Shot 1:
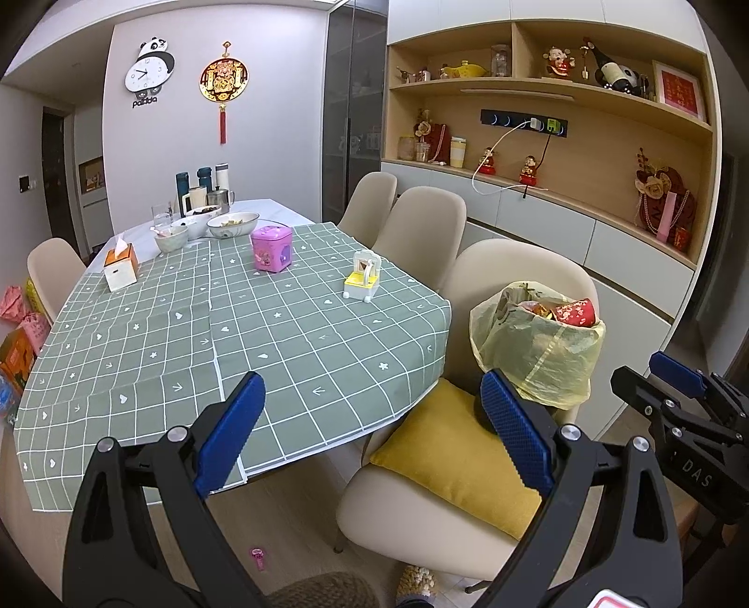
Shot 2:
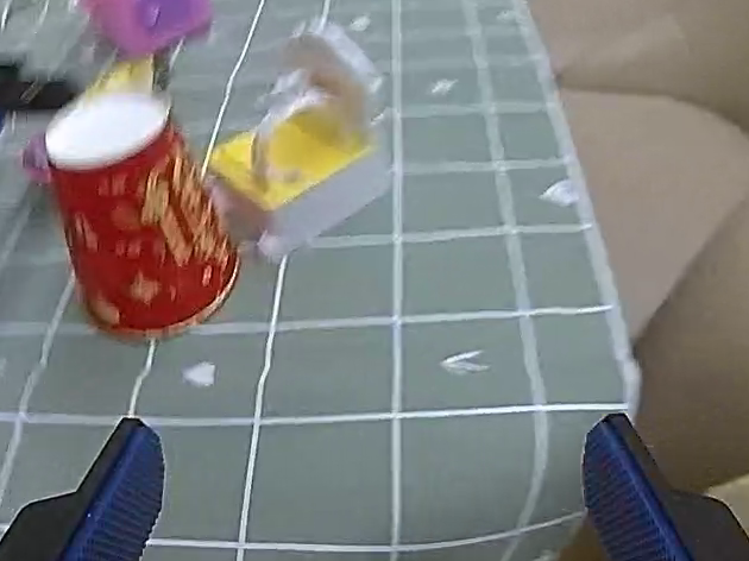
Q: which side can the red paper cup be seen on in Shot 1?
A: Right
